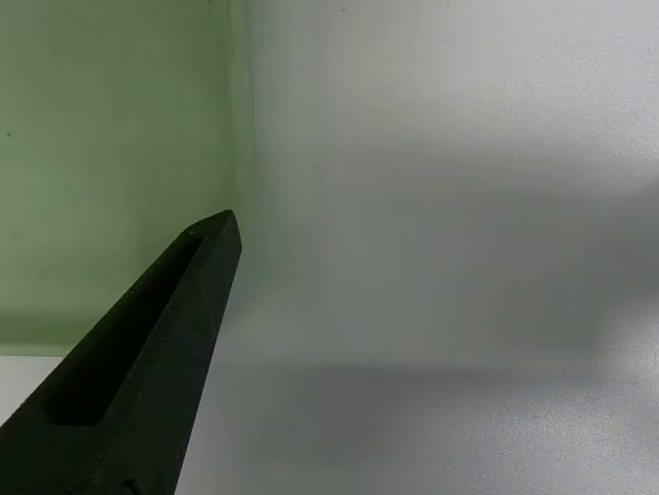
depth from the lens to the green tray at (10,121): 16 cm
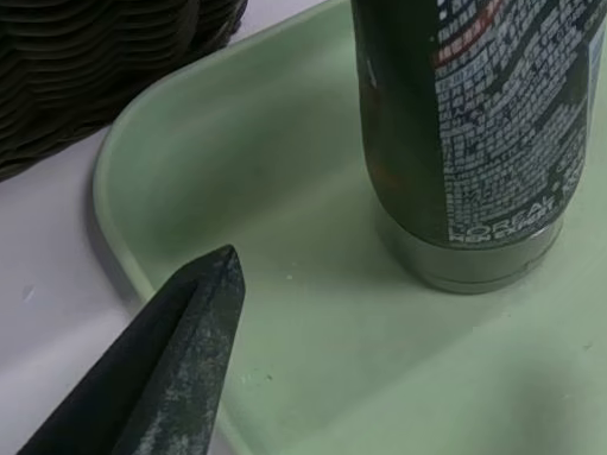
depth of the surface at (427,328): 19 cm
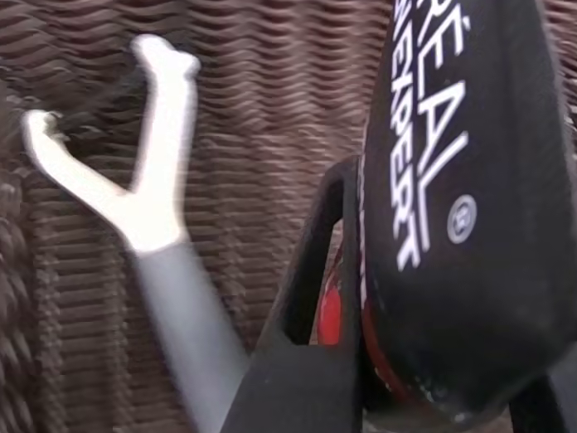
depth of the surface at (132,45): 17 cm
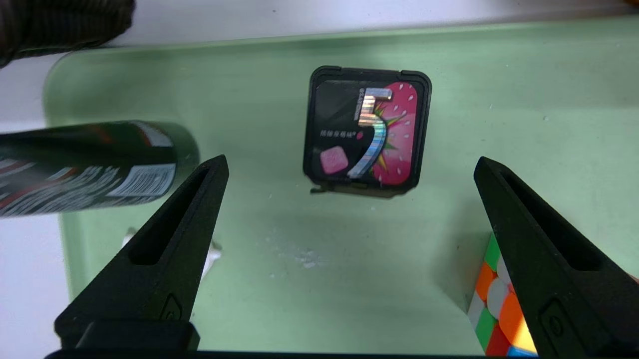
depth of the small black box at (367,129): 11 cm
